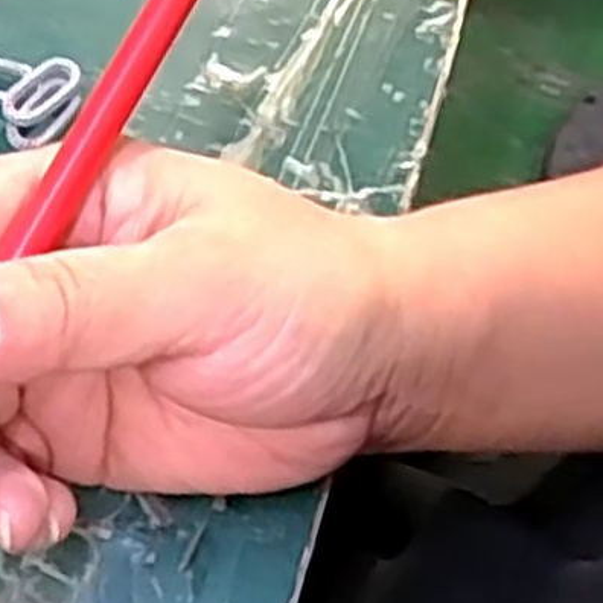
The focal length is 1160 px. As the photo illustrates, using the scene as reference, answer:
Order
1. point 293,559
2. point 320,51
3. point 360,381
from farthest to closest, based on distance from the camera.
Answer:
point 320,51
point 293,559
point 360,381

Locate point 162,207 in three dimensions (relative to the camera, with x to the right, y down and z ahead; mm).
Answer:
(-27, -18, 223)

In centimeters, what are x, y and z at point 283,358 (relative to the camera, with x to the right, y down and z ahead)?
(-0.3, 1.0, 21.6)

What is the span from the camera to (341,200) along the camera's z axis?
31.2 cm

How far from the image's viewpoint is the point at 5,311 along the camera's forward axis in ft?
0.630

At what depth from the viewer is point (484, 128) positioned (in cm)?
125.5

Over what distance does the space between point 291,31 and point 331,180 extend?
0.053m

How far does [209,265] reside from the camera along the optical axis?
0.680 ft

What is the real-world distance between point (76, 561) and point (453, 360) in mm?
92

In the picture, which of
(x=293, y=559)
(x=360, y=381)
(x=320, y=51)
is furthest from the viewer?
(x=320, y=51)

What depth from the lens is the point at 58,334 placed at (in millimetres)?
196

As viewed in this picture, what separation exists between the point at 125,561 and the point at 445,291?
91mm

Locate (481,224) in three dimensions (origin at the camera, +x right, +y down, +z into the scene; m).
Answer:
(0.040, -0.017, 0.266)

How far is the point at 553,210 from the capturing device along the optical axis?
27.7 centimetres

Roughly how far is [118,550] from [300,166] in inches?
4.52

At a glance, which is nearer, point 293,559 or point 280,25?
point 293,559

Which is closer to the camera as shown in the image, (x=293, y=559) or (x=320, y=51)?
(x=293, y=559)

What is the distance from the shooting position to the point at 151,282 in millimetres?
202

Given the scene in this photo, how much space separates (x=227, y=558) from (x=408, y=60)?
15.6 centimetres

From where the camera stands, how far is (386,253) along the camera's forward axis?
0.798 feet

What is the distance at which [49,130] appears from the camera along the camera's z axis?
0.304m

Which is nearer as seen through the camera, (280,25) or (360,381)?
(360,381)

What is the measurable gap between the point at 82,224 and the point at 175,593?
8.6 centimetres
